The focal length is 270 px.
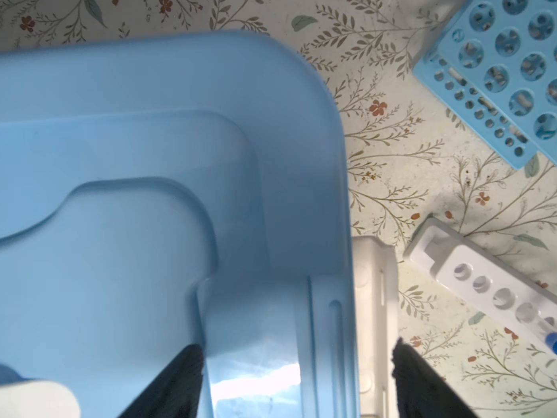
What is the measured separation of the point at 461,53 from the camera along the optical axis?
0.176 m

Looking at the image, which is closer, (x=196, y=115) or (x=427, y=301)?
(x=196, y=115)

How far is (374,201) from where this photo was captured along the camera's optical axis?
9.99 inches

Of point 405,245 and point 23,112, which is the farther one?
point 405,245

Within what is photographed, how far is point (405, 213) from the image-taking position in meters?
0.251

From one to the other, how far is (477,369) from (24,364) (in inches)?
14.09

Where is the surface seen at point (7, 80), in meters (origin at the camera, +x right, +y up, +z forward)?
(-0.080, 0.036, 0.086)

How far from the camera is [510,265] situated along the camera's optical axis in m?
0.243

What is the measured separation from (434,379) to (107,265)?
0.355 ft

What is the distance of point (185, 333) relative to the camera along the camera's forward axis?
0.095 metres

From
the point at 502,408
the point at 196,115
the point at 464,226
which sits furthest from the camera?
the point at 502,408

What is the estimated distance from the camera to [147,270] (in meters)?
0.094

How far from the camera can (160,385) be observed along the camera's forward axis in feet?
0.245

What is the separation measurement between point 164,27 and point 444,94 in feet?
0.855

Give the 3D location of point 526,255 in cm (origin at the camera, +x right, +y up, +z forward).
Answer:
(24.0, -4.2, 24.0)

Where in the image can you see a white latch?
[374,304]

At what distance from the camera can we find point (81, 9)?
0.264m

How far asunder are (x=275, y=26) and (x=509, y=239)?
28.9 cm
